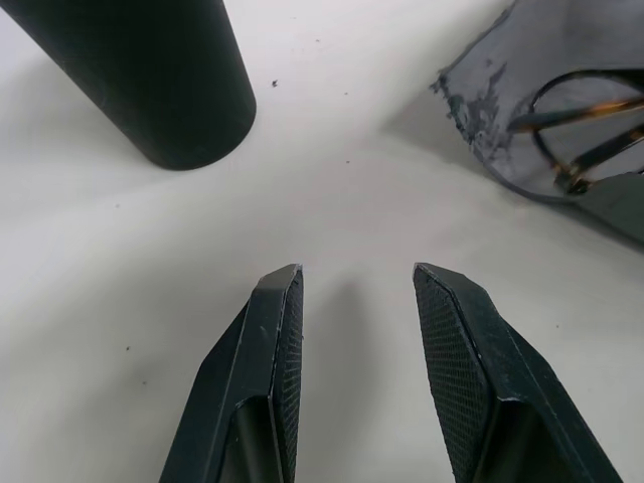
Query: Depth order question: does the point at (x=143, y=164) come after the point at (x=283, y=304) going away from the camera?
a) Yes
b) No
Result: a) Yes
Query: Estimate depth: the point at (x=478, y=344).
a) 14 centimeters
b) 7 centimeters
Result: b) 7 centimeters
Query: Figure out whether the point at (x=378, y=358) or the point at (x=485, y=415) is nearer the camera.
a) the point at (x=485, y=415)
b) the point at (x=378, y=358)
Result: a) the point at (x=485, y=415)
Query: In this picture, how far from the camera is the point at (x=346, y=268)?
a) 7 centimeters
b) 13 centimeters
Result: b) 13 centimeters
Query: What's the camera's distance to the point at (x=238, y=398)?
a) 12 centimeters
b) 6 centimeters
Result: b) 6 centimeters
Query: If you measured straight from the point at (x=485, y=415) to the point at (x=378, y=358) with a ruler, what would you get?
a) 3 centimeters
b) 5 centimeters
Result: b) 5 centimeters
